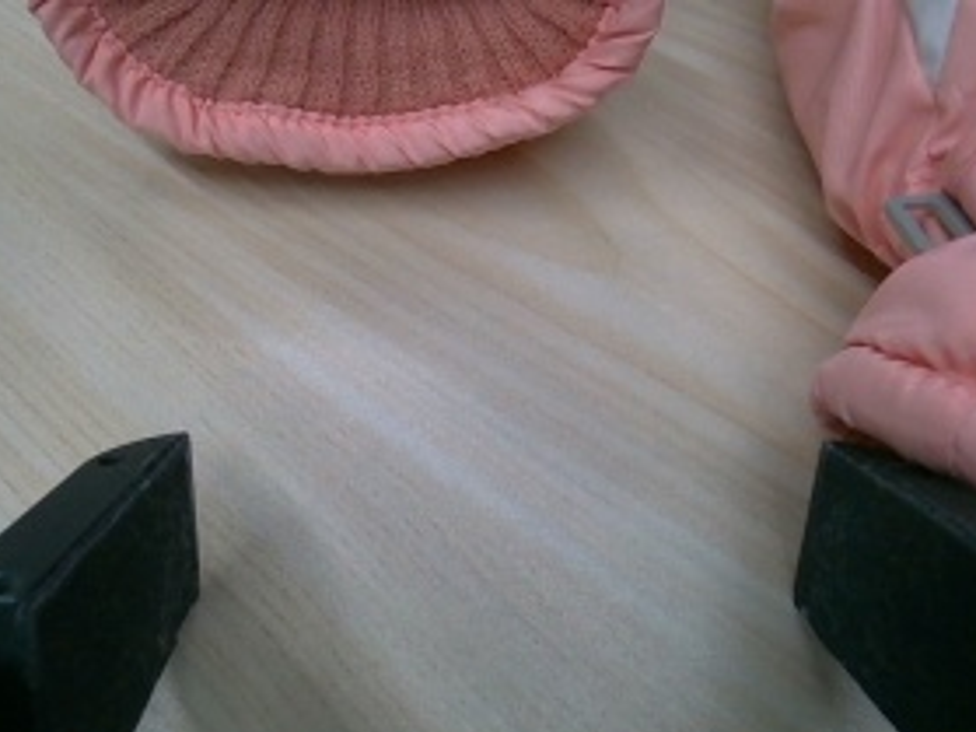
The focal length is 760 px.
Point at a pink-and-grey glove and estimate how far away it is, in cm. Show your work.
Location: (365, 68)
Edges: (85, 87), (610, 87)
Size in pixels = 610 - 85 = 525 px
Real size ≈ 8.4 cm
Distance = focal length × real size / size in pixels = 760 × 8.4 / 525 = 12.2 cm
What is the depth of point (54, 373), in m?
0.12
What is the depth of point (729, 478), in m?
0.11
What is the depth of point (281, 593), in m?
0.10
